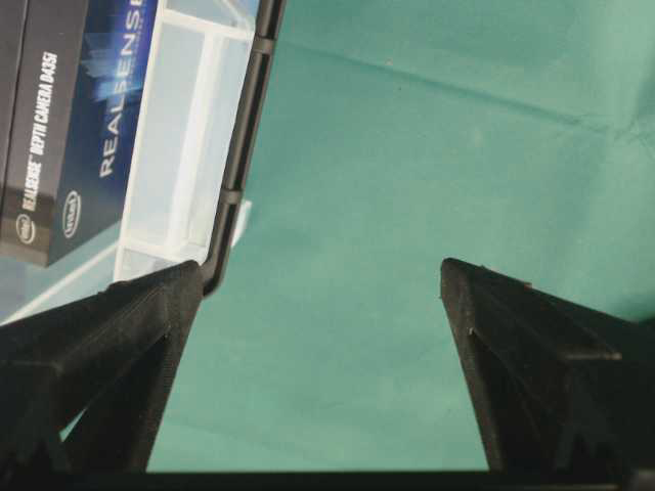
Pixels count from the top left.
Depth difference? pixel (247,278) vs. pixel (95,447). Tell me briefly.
The distance from the camera to pixel (247,278) exceeds that to pixel (95,447) by 27.1cm.

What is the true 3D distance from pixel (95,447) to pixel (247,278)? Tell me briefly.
The vector from pixel (95,447) to pixel (247,278) has a length of 27.2cm.

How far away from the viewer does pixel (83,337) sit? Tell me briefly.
Seen from the camera, pixel (83,337) lies at a depth of 10.2cm.

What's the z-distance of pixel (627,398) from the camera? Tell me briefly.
Pixel (627,398) has a depth from the camera of 8.1cm.

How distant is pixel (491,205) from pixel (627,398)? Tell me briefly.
The 3D distance between pixel (627,398) and pixel (491,205) comes to 28.6cm.

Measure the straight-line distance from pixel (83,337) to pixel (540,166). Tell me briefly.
Pixel (83,337) and pixel (540,166) are 29.5cm apart.

